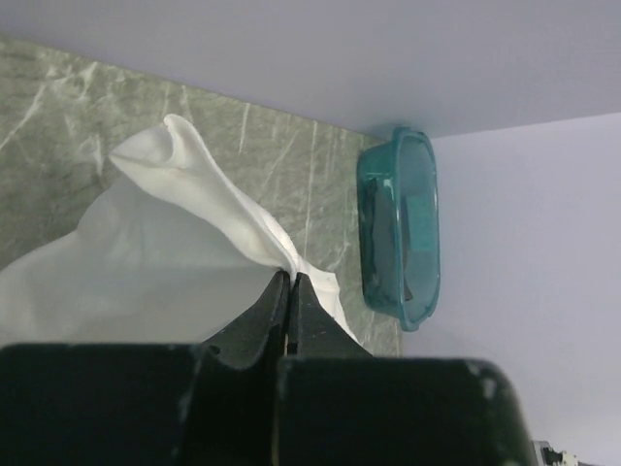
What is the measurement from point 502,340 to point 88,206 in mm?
807

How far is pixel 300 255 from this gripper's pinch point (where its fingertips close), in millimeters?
385

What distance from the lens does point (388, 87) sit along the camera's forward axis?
0.44 m

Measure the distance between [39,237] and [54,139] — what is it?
72mm

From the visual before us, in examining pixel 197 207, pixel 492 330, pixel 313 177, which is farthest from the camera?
pixel 492 330

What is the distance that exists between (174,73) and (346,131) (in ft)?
1.19

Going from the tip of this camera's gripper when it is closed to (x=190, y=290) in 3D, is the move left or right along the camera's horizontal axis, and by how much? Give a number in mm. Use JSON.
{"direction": "left", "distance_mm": 67}

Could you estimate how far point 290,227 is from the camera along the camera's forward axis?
51.3cm

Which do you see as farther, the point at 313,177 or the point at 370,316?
the point at 370,316

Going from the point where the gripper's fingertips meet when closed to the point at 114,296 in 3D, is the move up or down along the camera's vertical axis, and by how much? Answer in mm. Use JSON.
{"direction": "down", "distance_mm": 24}

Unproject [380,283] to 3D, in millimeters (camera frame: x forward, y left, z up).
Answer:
(668, -126, -85)

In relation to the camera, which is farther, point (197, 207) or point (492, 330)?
point (492, 330)

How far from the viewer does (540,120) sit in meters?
0.69

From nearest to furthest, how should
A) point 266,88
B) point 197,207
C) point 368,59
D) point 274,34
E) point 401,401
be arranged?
point 401,401 → point 197,207 → point 274,34 → point 368,59 → point 266,88

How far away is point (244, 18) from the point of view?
0.859 ft

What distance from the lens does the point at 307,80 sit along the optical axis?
0.39 meters

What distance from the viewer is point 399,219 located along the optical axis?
0.63 meters

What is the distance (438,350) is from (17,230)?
835mm

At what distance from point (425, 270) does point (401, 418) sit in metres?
0.84

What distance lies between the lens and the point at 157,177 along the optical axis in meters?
0.19

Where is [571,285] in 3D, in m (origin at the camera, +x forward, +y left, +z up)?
(0.721, -0.503, -0.097)

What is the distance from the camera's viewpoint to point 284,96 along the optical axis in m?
0.44

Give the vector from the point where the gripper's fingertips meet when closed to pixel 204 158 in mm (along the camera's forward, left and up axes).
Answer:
(41, 47, 56)

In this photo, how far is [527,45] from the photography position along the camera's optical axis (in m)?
0.34

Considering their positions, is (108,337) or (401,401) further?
(108,337)

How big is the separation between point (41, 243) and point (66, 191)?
0.135ft

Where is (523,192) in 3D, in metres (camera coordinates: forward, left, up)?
(0.746, -0.424, 0.085)
